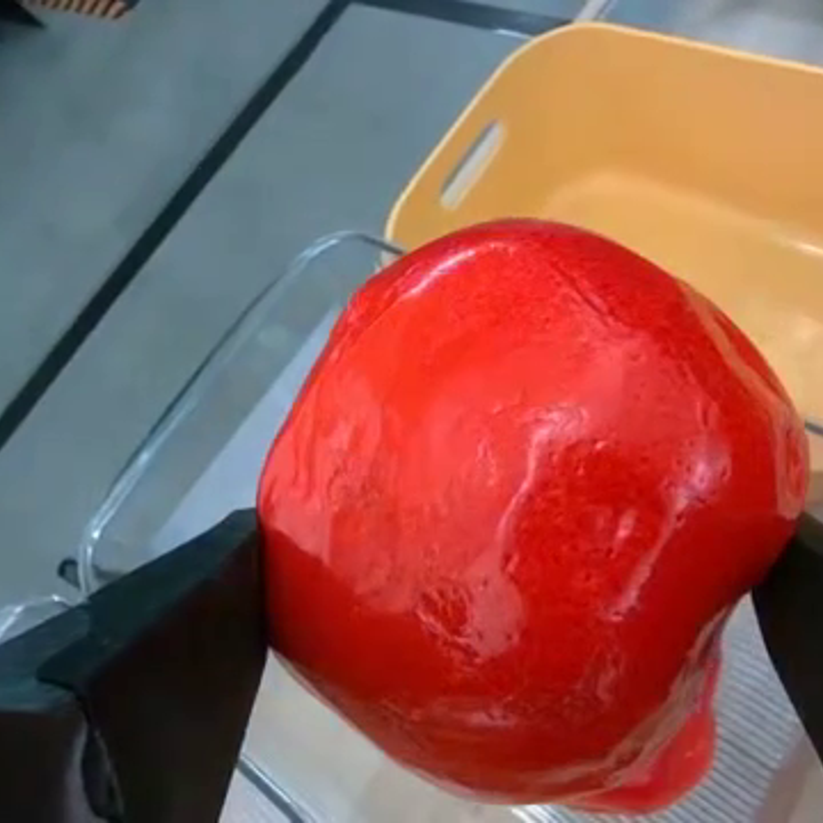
Can the hand, opened 1 inch, get around the red tomato at (531, 504)? Yes or no? Answer: No
